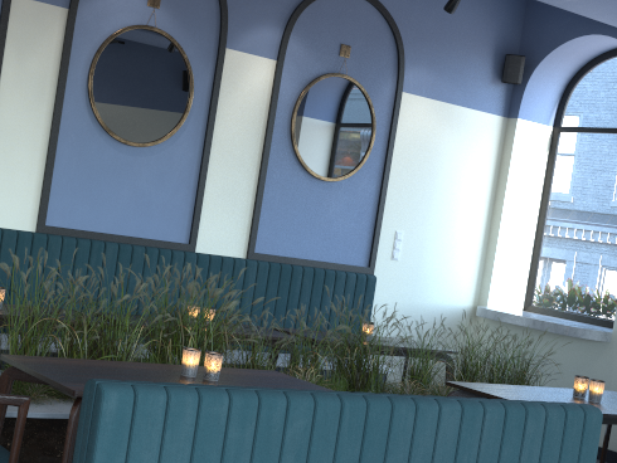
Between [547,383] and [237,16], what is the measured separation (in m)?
3.97

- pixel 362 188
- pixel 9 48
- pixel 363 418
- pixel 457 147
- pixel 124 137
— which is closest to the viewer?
pixel 363 418

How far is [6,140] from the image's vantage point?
725 cm

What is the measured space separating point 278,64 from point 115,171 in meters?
1.60

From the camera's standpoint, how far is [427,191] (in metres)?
9.67

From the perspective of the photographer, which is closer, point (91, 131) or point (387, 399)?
point (387, 399)

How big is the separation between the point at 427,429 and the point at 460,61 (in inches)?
250

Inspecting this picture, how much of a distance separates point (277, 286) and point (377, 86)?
1863 millimetres

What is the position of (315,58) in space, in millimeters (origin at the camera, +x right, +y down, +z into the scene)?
(48, -1349, 8788)

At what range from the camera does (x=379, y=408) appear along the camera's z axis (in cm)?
370

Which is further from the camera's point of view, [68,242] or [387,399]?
[68,242]

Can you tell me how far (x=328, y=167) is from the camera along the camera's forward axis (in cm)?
896

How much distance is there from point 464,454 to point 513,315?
18.5ft

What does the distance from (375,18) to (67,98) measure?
2.83 m

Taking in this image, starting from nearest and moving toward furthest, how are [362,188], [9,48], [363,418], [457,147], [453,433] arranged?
[363,418] → [453,433] → [9,48] → [362,188] → [457,147]

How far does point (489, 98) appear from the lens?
10016 mm

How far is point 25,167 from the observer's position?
24.1 feet

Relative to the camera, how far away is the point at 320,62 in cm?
882

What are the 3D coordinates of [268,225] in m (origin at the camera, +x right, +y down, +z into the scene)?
(-0.31, -0.04, 8.67)

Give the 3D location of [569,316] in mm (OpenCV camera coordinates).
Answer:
(2248, 740, 10021)

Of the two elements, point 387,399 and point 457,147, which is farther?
point 457,147

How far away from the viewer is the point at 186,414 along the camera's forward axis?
10.6 ft

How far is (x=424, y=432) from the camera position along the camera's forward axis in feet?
12.6
